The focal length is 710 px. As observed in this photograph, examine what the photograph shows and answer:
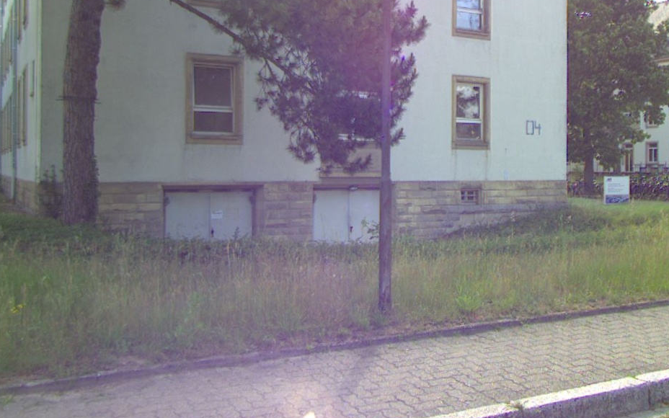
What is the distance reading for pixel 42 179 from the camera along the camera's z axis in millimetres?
17054

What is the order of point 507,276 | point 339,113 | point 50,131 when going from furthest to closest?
point 50,131 → point 339,113 → point 507,276

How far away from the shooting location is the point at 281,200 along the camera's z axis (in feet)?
64.9

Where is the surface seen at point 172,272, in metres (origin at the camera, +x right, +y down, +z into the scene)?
(-1.75, 0.64, 7.90)

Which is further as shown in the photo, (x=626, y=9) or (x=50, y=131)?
(x=626, y=9)

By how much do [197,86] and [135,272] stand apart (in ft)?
50.4

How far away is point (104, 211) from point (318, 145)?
26.0 ft

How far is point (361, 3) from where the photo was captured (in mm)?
9513

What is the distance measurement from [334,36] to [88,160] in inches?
267

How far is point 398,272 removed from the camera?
693 centimetres

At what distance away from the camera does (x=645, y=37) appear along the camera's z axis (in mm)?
34349

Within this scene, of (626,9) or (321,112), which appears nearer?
(321,112)

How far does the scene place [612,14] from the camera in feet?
124

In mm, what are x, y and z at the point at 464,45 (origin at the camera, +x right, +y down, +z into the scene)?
(4194, -5048, 22308)

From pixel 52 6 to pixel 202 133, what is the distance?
179 inches

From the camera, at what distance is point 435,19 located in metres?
21.7

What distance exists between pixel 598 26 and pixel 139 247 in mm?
32204

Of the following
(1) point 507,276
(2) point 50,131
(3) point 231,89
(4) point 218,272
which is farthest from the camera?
(3) point 231,89

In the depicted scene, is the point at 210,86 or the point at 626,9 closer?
the point at 210,86

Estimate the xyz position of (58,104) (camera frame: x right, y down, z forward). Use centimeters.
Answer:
(-518, -192, 1363)

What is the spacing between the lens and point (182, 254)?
9.55m

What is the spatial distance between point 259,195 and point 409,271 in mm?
12653

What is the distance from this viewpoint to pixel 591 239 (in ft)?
37.6
